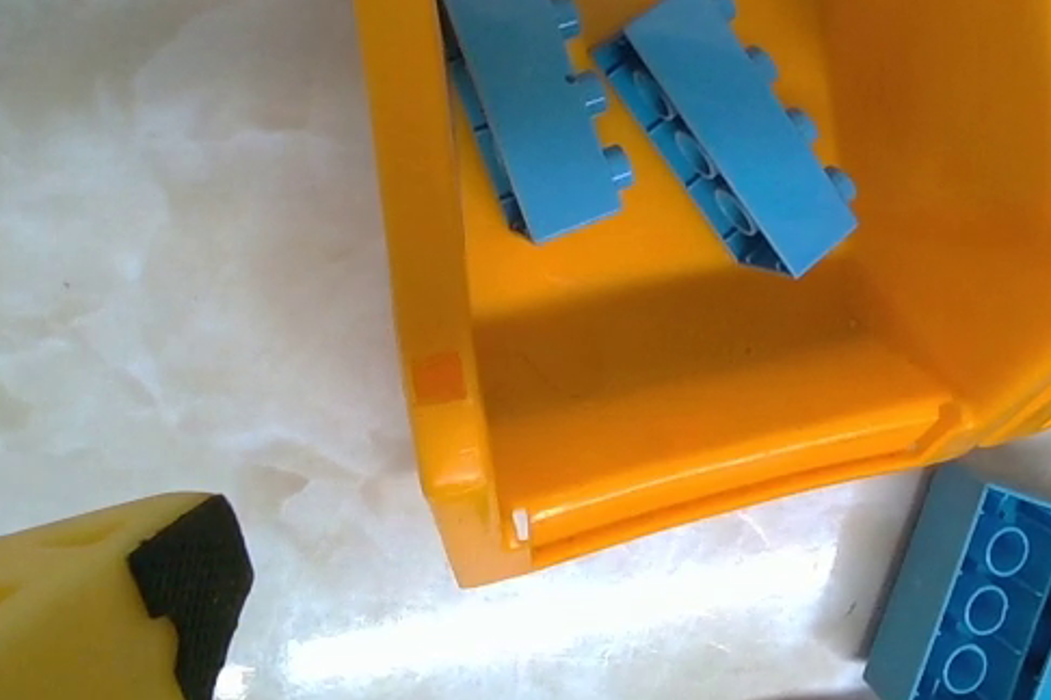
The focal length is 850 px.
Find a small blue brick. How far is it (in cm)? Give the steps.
Pixel: (965, 614)
Edge pixels: (894, 588), (1048, 645)
Span in pixels = √((1048 - 894)² + (645 - 588)²) = 164 px
Physical span ≈ 4.1 cm
Depth = focal length × physical span / span in pixels = 850 × 4.1 / 164 = 21.2 cm
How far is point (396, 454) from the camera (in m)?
0.19
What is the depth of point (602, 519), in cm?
16.8
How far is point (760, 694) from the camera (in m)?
0.23
